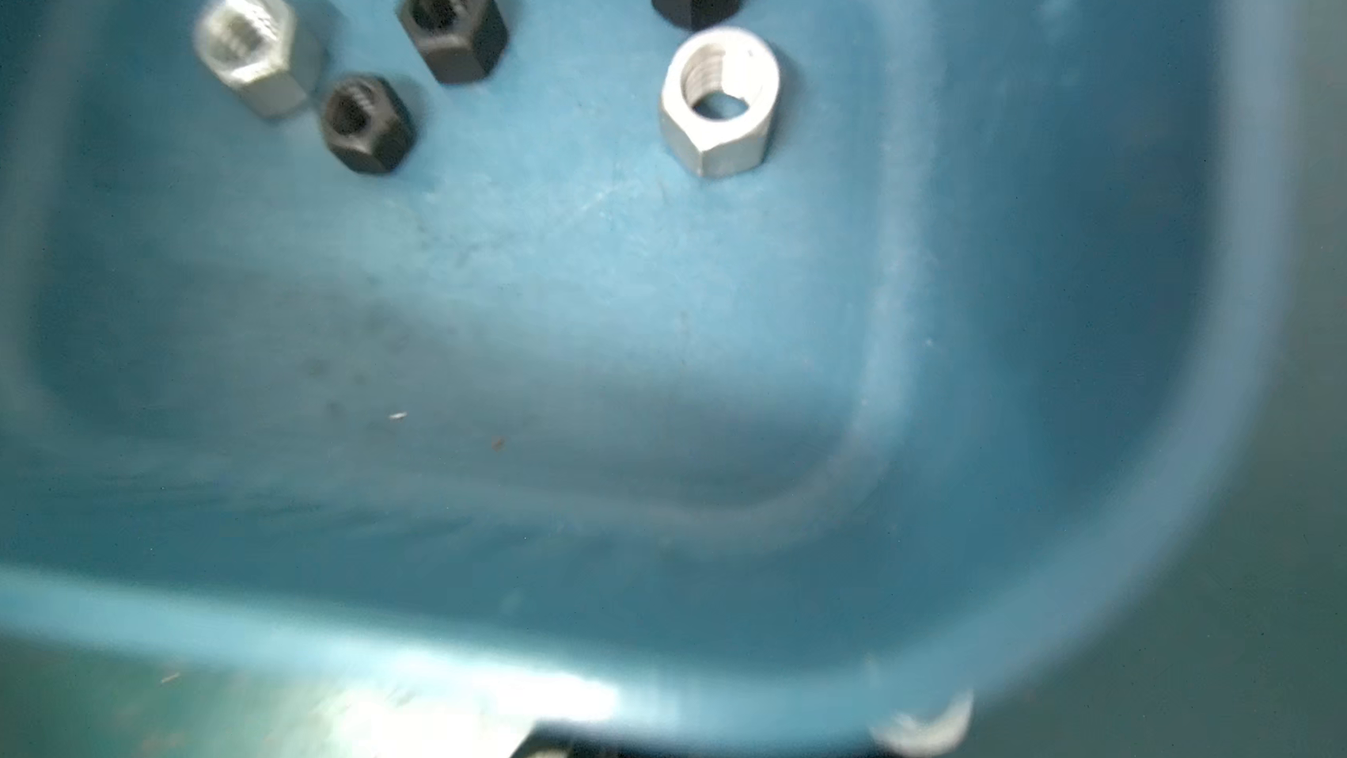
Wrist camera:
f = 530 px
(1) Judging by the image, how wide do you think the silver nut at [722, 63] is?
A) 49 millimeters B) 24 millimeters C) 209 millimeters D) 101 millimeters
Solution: B) 24 millimeters
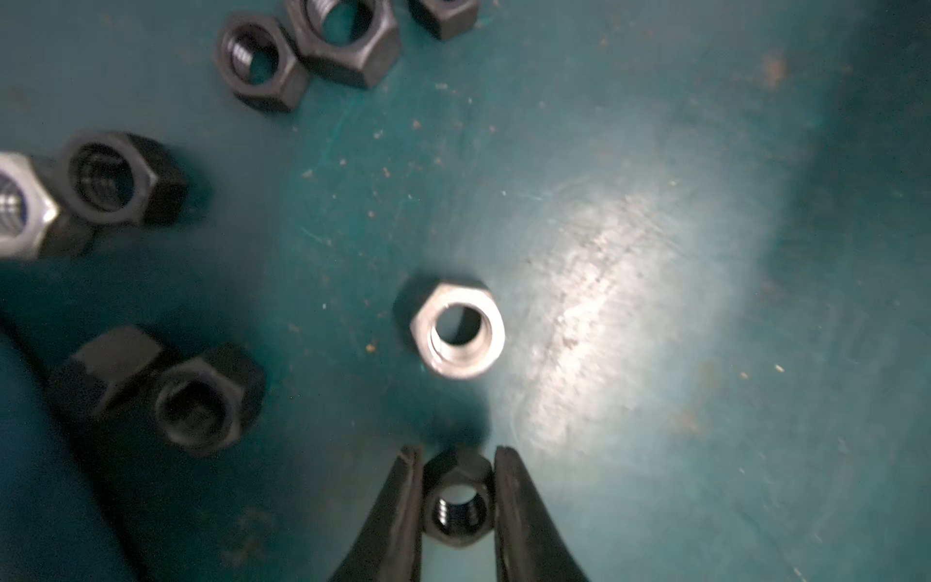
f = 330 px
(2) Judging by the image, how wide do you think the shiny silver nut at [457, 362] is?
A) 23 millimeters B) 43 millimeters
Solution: A) 23 millimeters
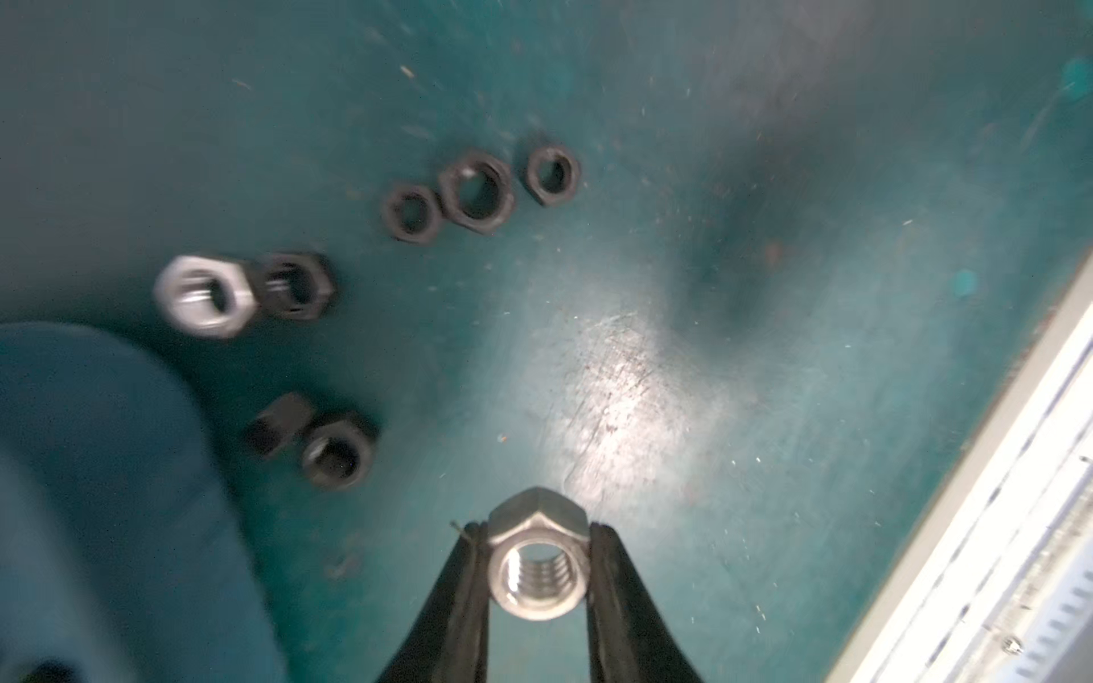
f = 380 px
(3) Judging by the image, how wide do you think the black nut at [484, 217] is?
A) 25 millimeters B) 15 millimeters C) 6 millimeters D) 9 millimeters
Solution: A) 25 millimeters
